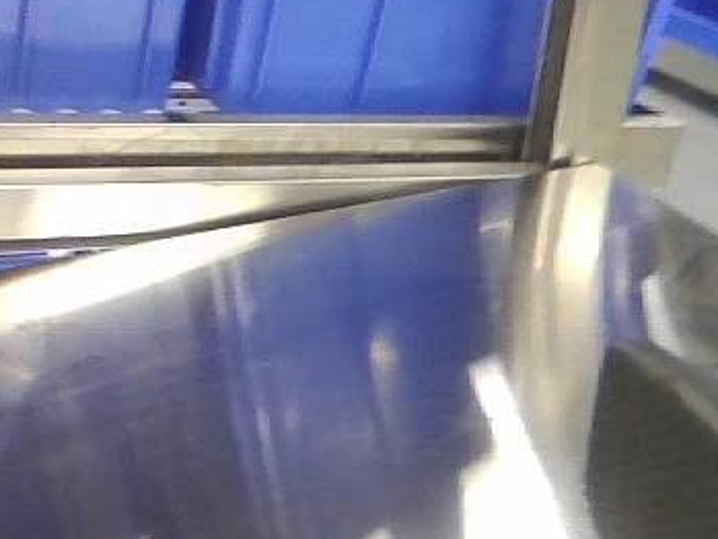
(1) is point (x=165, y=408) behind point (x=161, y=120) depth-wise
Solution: No.
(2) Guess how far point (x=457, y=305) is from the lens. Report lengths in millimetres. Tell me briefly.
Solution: Along the camera's viewing axis, point (x=457, y=305) is 661 millimeters out.
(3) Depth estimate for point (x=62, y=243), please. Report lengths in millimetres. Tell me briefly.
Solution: The depth of point (x=62, y=243) is 688 millimeters.
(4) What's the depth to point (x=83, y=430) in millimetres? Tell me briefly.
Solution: The range from the camera to point (x=83, y=430) is 519 millimeters.
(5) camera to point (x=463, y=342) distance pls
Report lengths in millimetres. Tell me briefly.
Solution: The distance from the camera to point (x=463, y=342) is 625 millimeters.
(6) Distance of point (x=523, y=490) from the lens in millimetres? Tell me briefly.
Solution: From where the picture was taken, point (x=523, y=490) is about 518 millimeters away.
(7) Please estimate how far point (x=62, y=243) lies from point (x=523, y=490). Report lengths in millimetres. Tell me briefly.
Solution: The straight-line distance between point (x=62, y=243) and point (x=523, y=490) is 350 millimeters.
